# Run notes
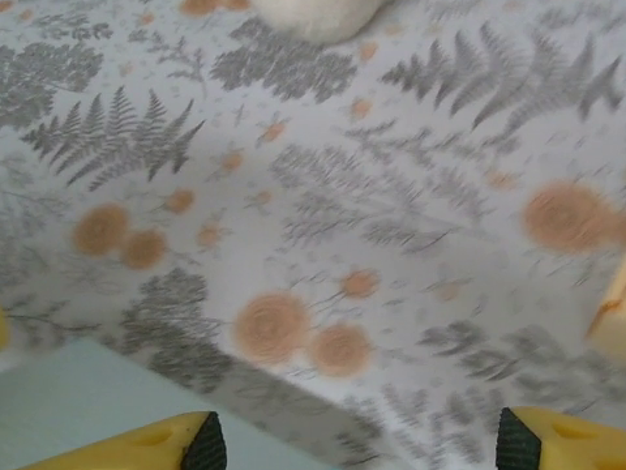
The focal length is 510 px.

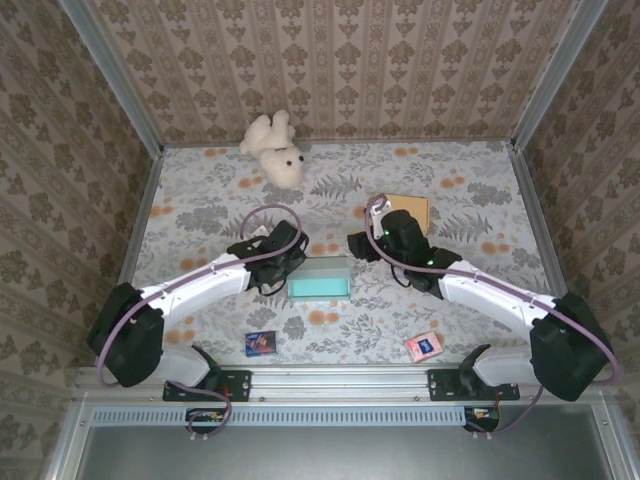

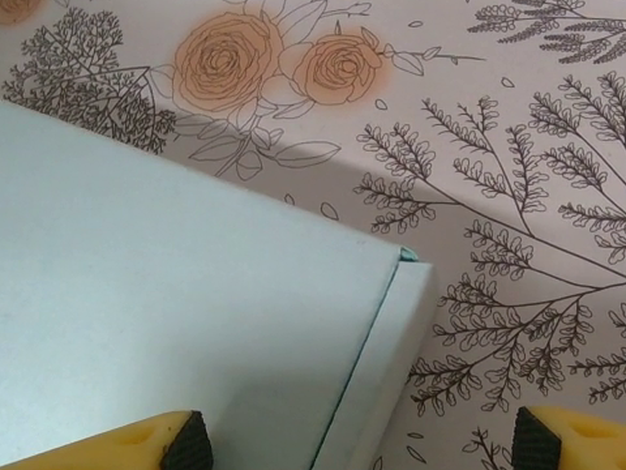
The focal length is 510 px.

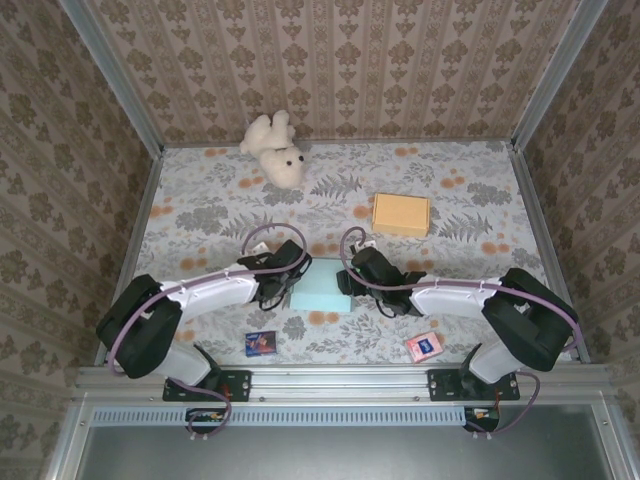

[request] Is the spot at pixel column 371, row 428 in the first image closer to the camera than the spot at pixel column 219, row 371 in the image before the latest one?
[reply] No.
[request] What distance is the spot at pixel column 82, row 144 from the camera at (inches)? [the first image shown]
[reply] About 15.8 inches.
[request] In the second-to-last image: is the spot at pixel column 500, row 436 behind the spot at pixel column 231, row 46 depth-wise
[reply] No.
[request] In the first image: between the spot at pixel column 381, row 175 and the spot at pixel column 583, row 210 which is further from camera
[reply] The spot at pixel column 381, row 175.
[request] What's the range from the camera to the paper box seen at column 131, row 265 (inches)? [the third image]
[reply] About 4.7 inches.
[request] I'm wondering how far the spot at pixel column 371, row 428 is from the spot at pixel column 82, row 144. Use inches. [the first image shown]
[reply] About 12.0 inches.
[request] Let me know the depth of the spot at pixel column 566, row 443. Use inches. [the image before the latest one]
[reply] About 2.8 inches.
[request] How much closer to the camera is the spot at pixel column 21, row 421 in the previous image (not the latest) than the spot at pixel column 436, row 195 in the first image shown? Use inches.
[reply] 7.1 inches.
